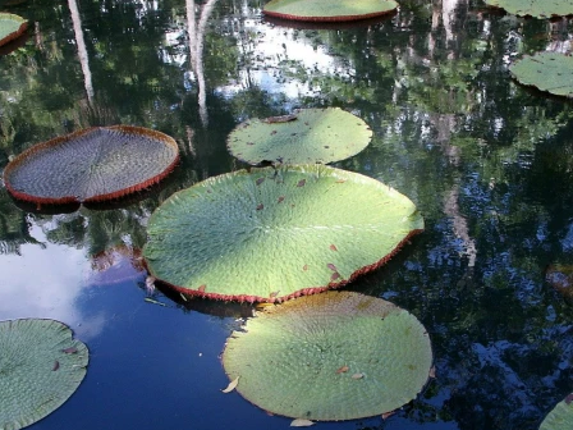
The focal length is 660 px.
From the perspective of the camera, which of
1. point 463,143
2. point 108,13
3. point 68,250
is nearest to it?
point 68,250

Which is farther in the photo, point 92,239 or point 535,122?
point 535,122

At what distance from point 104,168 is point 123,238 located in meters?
0.53

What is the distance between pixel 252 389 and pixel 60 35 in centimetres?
431

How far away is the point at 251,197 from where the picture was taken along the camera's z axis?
2.98 metres

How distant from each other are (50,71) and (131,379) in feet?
10.7

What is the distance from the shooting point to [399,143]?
365 centimetres

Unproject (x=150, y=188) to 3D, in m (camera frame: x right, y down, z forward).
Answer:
(-0.66, -0.12, 3.36)

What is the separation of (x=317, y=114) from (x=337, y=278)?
5.27 feet

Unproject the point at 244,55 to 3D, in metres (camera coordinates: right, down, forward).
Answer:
(-0.29, -1.16, 5.01)

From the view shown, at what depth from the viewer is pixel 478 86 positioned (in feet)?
14.0

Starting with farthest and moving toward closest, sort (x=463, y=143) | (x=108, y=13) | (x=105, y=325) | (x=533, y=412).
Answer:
(x=108, y=13), (x=463, y=143), (x=105, y=325), (x=533, y=412)

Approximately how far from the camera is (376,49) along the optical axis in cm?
497

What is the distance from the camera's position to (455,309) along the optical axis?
2.43m

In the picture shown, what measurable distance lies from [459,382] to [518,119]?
2197 millimetres

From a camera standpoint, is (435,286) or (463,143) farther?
(463,143)

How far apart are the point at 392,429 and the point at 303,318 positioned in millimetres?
539

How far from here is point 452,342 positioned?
2.28 m

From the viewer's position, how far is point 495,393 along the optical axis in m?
2.07

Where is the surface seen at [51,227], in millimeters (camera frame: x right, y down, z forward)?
(-1074, 62, 3188)

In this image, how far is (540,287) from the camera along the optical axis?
250 cm

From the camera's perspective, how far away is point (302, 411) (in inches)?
79.5
